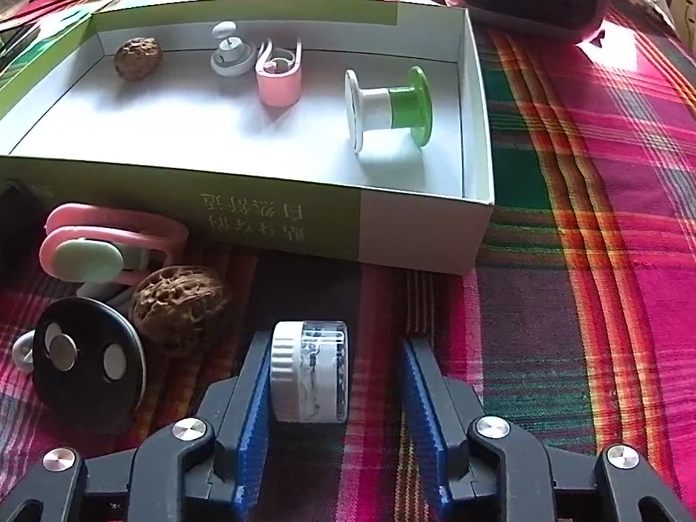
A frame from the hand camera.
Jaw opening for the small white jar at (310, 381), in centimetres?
1.9 centimetres
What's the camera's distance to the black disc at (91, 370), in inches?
4.3 inches
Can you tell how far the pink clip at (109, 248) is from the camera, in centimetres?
11.8 centimetres
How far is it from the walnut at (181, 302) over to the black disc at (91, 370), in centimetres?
3.5 centimetres
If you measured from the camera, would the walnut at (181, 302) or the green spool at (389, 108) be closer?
the walnut
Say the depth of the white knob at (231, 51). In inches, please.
8.5 inches
